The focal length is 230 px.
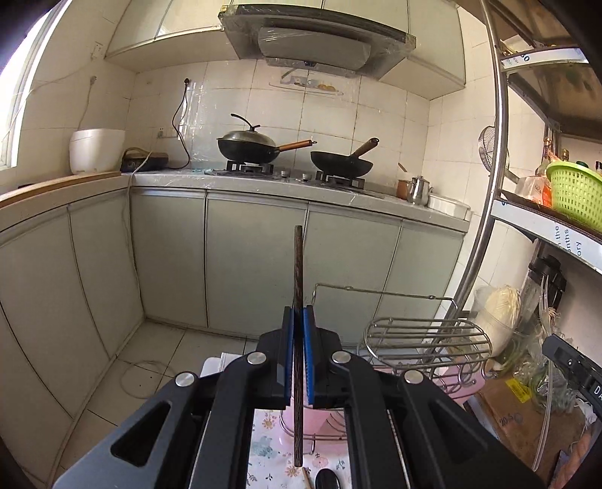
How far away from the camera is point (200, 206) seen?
0.821 meters

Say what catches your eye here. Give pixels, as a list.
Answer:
- dark wooden chopstick (297, 285)
- metal wire rack (425, 334)

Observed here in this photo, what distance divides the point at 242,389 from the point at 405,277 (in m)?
1.040

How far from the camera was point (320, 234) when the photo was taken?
2.900 feet

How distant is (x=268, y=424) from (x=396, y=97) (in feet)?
5.526

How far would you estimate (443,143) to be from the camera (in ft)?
3.482

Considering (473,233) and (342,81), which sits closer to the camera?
(473,233)

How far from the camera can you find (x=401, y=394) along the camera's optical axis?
61mm

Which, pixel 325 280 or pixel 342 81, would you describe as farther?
pixel 342 81

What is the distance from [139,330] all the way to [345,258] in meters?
1.090

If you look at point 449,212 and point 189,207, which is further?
point 449,212

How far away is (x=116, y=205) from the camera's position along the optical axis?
0.695m

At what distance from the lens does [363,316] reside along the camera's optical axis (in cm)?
104.4

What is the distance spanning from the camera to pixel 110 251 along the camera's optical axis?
69.7cm

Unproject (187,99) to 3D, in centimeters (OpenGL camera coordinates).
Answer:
(-70.5, 98.3, -109.3)

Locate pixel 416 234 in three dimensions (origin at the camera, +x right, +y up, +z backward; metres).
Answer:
(0.500, 0.089, -0.896)

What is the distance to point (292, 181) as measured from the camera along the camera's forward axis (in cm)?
84.4

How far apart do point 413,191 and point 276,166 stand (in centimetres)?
79.1
